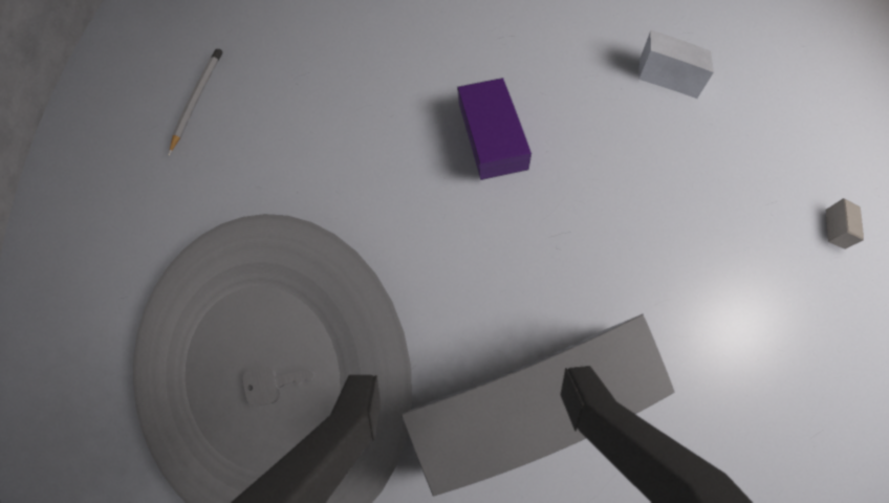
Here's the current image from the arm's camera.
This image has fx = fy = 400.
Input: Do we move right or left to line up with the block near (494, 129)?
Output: right
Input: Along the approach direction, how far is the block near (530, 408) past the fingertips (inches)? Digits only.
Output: 1.4
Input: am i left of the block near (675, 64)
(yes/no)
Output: yes
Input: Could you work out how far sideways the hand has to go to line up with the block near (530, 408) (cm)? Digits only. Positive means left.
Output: -3.1
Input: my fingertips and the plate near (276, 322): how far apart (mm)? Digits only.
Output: 171
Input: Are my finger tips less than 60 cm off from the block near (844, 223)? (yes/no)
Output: yes
